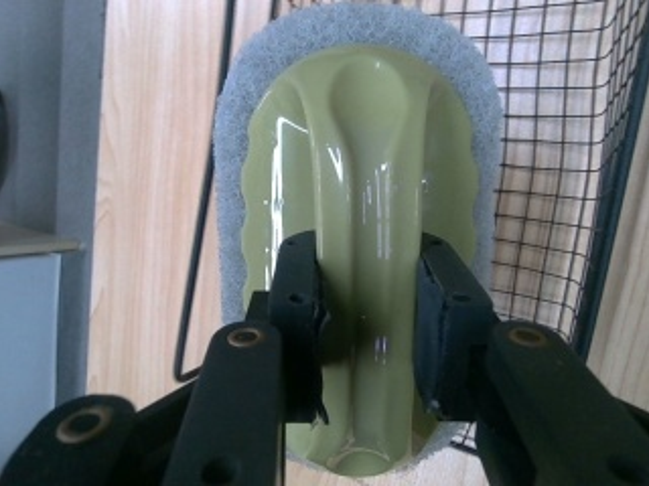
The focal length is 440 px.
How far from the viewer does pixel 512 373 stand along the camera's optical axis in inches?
2.47

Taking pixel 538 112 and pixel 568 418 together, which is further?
pixel 538 112

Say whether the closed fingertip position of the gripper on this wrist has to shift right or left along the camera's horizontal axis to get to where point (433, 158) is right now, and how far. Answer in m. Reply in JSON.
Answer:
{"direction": "right", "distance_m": 0.018}

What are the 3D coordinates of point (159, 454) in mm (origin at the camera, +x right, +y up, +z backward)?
(-24, -30, -62)

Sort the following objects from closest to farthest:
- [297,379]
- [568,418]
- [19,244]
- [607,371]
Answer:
1. [568,418]
2. [297,379]
3. [607,371]
4. [19,244]

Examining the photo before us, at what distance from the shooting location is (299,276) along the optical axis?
0.083 meters

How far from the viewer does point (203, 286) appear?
339mm

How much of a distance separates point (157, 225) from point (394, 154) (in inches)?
12.16

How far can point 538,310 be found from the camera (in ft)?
0.751

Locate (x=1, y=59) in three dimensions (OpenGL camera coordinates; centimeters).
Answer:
(-113.2, 64.2, -150.7)

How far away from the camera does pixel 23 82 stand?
4.768ft

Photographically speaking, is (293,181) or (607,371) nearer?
(293,181)

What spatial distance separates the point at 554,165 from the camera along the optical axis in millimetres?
220

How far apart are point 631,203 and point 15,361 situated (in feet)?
4.822

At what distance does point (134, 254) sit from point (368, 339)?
330 mm

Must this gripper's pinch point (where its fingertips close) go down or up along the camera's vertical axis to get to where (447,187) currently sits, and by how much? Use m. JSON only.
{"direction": "up", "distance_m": 0.021}

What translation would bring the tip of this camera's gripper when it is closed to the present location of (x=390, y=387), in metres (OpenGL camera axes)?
(0.006, -0.022, 0.023)

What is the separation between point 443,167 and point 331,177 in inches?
1.26

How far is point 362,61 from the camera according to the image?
0.090 meters

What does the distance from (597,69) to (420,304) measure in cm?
18.7

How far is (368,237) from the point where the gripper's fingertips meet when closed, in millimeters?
26

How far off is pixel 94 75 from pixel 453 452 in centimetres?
142.6

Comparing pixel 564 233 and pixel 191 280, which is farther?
pixel 191 280

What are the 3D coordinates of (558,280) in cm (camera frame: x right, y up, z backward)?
(11.8, -1.9, -22.4)

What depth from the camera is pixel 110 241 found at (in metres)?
0.387

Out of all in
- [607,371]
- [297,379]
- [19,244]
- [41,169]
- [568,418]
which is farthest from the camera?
[41,169]

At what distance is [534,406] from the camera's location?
0.056m
